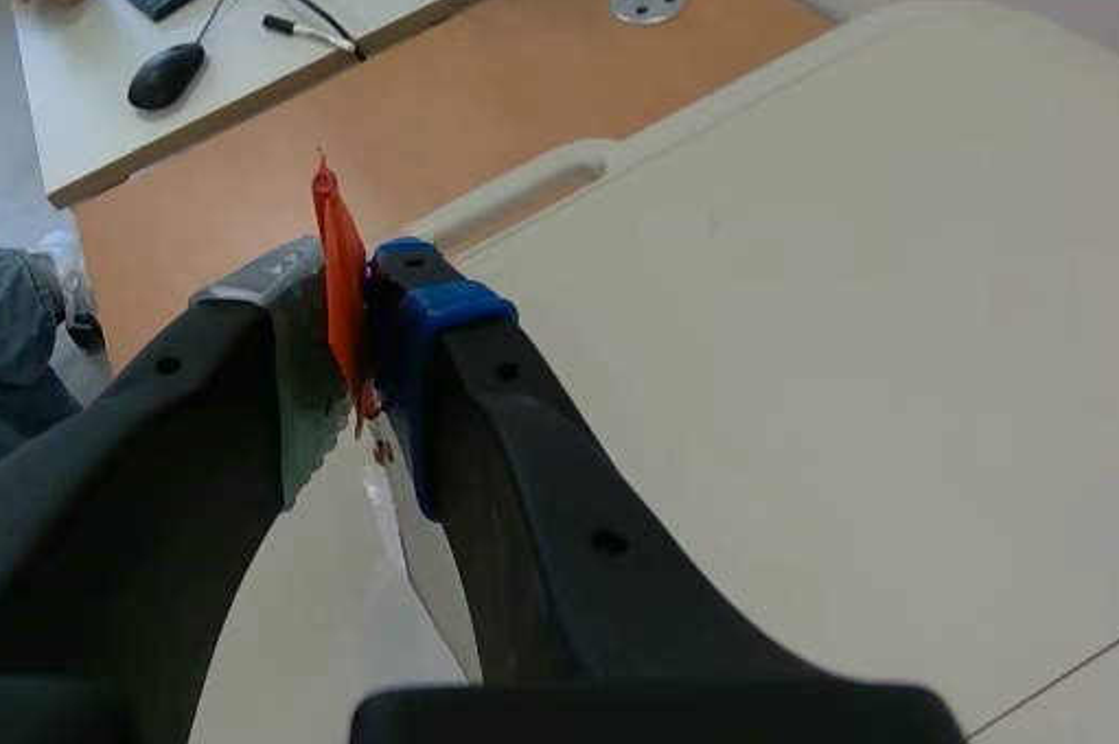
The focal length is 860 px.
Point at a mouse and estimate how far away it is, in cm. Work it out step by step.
Position in the image: (163, 79)
Endpoints: (137, 106), (198, 45)
Apparent size = sqrt((198 - 137)**2 + (106 - 45)**2) = 86 px
Physical size ~ 9.6 cm
Distance = focal length * physical size / apparent size = 860 * 9.6 / 86 = 96.0 cm
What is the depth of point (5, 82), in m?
2.353
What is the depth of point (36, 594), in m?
0.062
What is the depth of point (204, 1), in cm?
102.1
